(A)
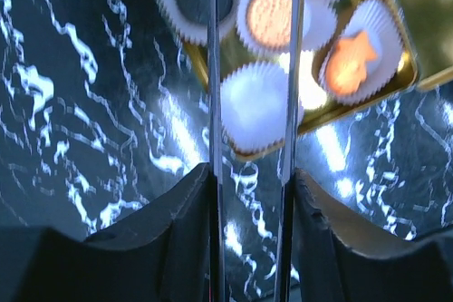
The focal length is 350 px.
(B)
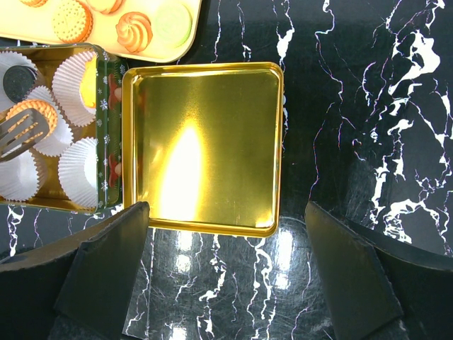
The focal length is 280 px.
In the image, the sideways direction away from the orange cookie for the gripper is right.
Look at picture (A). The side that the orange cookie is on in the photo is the right.
